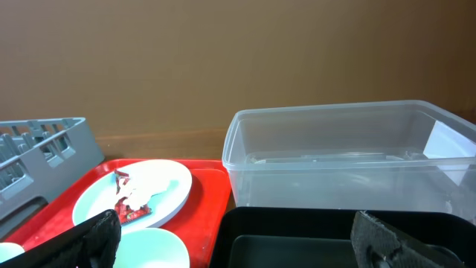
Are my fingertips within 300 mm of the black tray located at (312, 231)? yes
